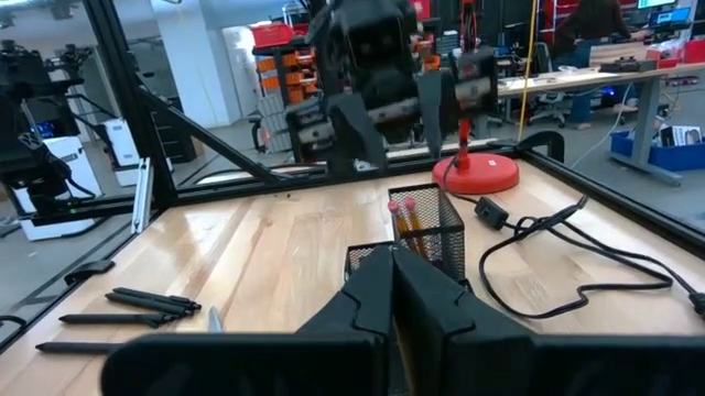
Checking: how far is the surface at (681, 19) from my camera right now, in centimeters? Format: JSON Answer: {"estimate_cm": 315.0}
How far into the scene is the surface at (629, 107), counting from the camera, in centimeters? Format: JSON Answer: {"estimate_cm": 303.8}
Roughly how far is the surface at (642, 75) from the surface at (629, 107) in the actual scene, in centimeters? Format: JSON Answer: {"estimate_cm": 123.1}
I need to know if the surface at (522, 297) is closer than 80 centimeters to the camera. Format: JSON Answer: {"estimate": true}
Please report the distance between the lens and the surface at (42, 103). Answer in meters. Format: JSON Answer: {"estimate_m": 2.759}
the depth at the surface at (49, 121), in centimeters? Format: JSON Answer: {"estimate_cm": 283.8}
